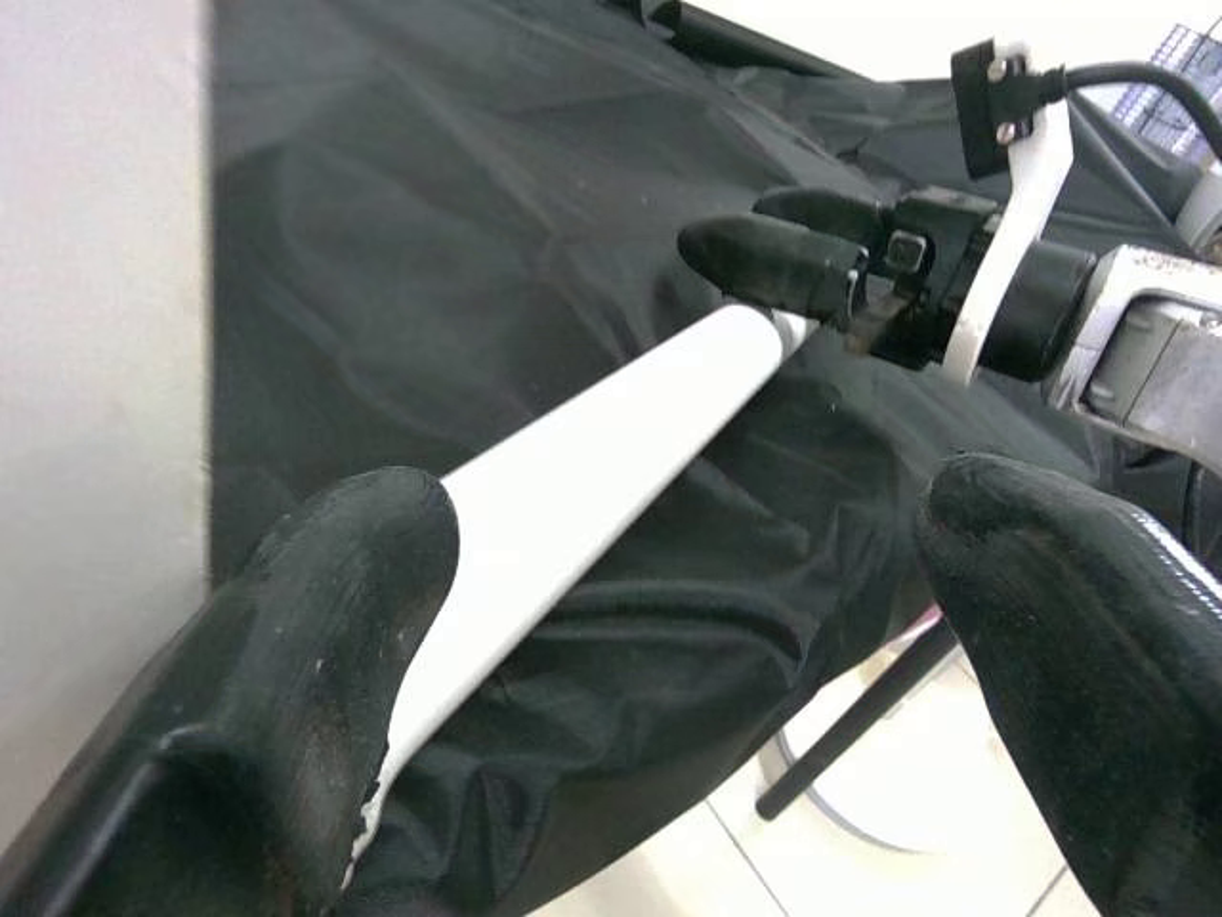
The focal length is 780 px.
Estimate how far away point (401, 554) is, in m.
0.08
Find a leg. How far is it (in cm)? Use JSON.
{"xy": [611, 411], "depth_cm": 19.3}
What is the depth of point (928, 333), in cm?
26.6
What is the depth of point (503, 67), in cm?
43.8
